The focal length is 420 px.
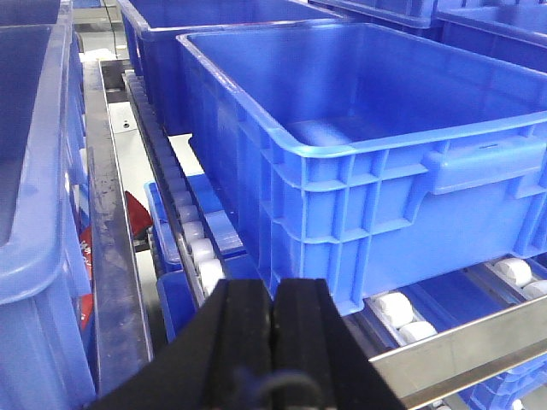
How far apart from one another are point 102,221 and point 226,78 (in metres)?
0.19

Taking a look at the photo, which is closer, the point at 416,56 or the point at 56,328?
the point at 56,328

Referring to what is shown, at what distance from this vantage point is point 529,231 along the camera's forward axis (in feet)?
1.35

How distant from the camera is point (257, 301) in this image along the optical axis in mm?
102

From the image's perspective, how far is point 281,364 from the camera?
82 mm

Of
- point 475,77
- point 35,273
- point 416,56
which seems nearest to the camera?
point 35,273

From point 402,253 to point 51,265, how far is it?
0.912ft

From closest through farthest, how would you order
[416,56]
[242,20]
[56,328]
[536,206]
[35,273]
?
1. [35,273]
2. [56,328]
3. [536,206]
4. [416,56]
5. [242,20]

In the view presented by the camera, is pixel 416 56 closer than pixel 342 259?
No

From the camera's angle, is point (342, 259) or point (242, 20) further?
point (242, 20)

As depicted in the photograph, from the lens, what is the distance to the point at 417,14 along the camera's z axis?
74.8cm

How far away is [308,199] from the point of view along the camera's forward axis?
0.988 feet

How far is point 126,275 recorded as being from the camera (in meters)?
0.35

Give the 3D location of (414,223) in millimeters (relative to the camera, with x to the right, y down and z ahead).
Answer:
(124, 31, 346)

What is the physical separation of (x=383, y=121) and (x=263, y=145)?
0.41m

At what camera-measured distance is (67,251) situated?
0.829ft

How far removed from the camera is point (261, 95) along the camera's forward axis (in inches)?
26.89

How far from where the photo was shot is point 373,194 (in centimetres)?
31.1

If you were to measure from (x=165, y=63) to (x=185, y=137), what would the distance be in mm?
114

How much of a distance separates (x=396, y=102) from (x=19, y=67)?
0.52 metres

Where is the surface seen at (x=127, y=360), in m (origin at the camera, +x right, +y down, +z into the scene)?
(-0.093, 0.121, 0.296)

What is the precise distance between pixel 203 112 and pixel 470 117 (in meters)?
0.33

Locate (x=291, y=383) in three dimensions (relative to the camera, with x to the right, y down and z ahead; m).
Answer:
(0.005, 0.035, 0.076)
